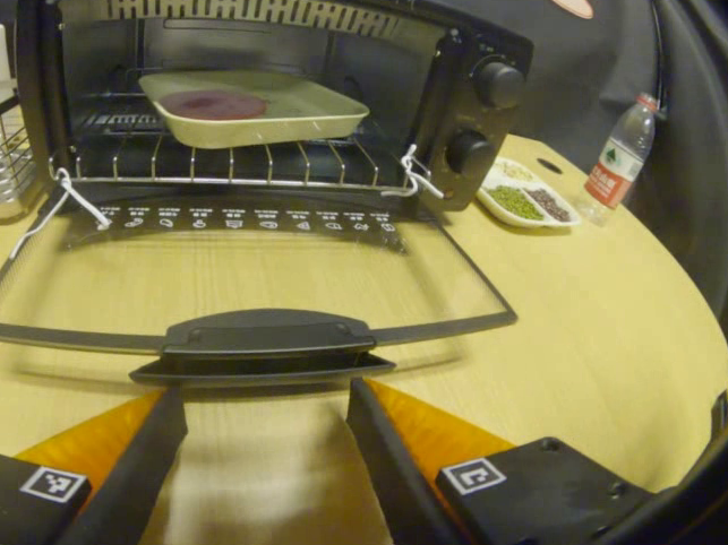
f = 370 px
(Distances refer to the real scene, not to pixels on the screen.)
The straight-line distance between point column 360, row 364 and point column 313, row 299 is 7 cm.
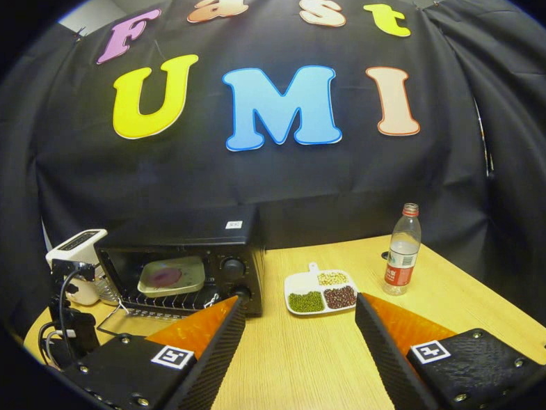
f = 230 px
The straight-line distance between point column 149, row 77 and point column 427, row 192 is 99 cm.
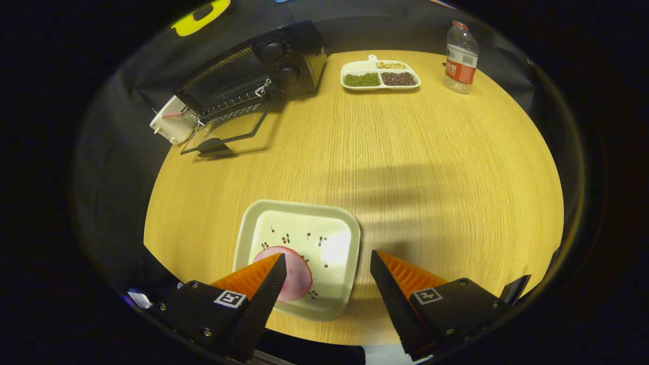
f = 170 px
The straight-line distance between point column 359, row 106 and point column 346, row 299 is 30 cm.
